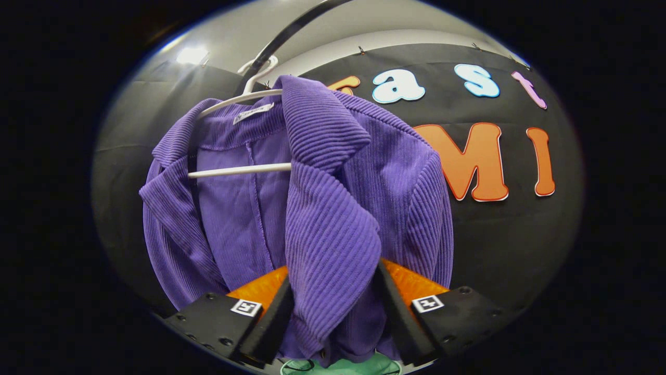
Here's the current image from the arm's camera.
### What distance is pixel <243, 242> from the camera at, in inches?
6.3 in

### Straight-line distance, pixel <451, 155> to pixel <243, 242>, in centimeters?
64.1 cm

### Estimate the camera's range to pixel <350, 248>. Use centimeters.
8.5 cm

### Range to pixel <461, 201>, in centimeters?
46.8 cm

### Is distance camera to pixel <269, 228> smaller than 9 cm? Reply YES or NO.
NO

